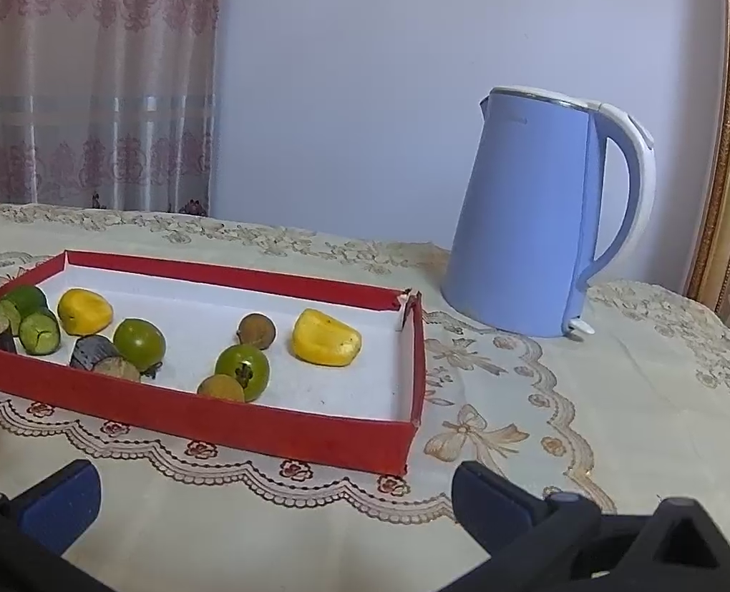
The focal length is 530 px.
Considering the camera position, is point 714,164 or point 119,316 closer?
point 119,316

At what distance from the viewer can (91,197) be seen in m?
1.17

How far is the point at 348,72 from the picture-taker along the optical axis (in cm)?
122.7

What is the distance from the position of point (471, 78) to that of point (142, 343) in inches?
40.57

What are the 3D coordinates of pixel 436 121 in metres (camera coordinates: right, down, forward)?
(0.172, -0.402, 1.181)

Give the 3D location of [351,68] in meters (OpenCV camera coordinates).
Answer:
(-0.017, -0.553, 1.220)

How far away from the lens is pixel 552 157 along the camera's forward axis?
45.8cm

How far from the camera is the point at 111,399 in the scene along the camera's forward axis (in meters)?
0.27

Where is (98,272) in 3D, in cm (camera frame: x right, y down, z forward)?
(-23.7, -2.4, 43.6)

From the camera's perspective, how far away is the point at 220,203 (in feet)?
4.78

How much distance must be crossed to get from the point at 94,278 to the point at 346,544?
344 mm

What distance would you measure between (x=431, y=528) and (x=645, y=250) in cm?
91.9

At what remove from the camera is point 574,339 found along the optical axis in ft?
1.67

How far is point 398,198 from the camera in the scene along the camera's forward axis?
1272 millimetres

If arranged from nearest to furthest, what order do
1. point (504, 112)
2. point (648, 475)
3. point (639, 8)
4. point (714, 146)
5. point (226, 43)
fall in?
1. point (648, 475)
2. point (504, 112)
3. point (714, 146)
4. point (639, 8)
5. point (226, 43)

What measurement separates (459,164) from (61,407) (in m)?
1.06

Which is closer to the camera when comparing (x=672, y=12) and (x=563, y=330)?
(x=563, y=330)

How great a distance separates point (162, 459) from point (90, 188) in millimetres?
1115

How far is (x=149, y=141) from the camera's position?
1.28 metres

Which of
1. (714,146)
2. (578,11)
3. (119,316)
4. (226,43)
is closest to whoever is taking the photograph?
(119,316)

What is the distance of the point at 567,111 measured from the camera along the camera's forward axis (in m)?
0.45

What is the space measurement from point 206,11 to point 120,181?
0.53 m
